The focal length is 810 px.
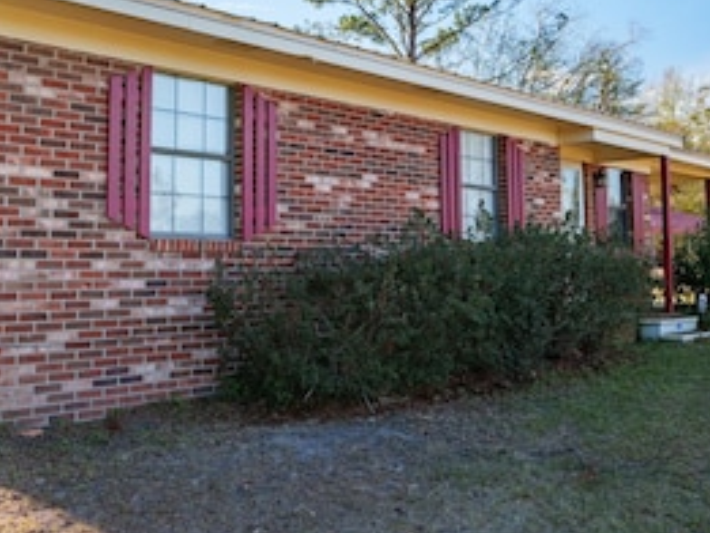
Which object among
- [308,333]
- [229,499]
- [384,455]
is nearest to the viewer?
[229,499]

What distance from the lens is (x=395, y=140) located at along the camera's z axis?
327 inches

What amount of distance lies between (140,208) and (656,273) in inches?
401

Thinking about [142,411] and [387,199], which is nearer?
[142,411]

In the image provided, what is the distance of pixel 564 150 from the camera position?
11583mm

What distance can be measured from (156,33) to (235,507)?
3.71m

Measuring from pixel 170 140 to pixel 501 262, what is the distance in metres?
3.00

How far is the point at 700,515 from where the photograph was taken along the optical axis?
3957 millimetres

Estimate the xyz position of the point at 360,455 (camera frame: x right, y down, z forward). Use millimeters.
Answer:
(34, 1109, 4988)

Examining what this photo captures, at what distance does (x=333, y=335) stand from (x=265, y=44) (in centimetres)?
238

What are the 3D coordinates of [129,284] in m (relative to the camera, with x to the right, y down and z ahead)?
(-1.67, 0.11, 6.06)

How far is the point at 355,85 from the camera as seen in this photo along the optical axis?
774 centimetres

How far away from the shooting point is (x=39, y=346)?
5605mm

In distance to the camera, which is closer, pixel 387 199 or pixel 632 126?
pixel 387 199

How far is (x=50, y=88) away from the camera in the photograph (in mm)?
5659

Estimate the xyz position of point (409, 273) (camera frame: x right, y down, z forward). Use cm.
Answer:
(43, 3, 648)

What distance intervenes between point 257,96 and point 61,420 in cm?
301

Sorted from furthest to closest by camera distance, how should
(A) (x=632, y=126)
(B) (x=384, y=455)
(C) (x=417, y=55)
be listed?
(C) (x=417, y=55) > (A) (x=632, y=126) > (B) (x=384, y=455)

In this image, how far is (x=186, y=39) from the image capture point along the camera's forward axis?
6.29 metres

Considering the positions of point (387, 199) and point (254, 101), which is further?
point (387, 199)

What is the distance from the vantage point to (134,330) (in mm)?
6088

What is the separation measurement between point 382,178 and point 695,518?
488 cm

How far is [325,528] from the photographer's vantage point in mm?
3800
